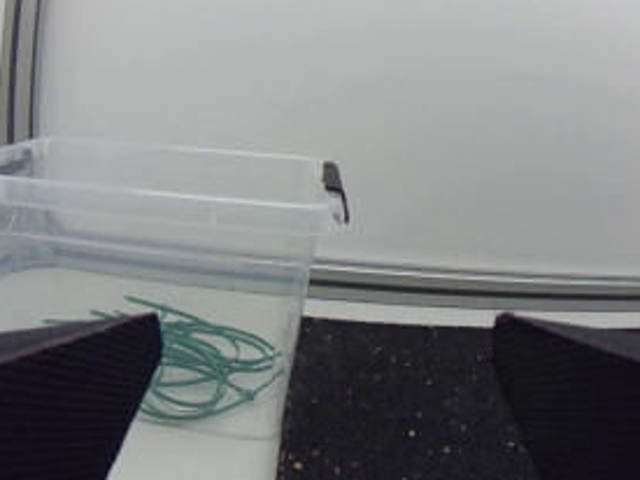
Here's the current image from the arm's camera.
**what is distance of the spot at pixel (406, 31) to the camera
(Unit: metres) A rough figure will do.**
0.57 metres from the camera.

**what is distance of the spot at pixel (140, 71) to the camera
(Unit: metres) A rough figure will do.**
0.59 metres from the camera.

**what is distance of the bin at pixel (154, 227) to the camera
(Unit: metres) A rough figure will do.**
0.29 metres from the camera.

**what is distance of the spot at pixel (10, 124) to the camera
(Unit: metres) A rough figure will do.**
0.56 metres from the camera.

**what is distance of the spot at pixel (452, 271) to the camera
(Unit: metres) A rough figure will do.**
0.64 metres from the camera.

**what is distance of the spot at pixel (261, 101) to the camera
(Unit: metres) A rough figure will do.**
0.60 metres from the camera.

